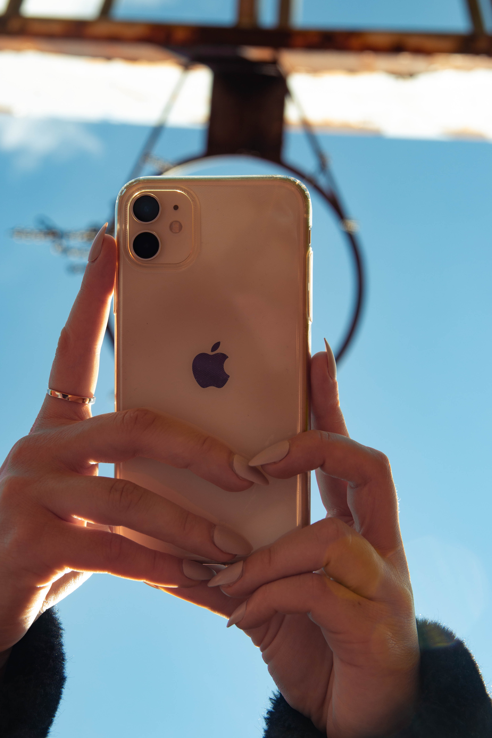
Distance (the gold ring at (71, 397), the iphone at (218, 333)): 6.4cm
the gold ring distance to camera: 23.8cm
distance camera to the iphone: 23.5cm
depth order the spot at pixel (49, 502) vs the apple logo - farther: The apple logo
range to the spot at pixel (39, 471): 21.0cm
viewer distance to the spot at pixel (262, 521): 22.8cm
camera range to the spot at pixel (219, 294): 23.6cm
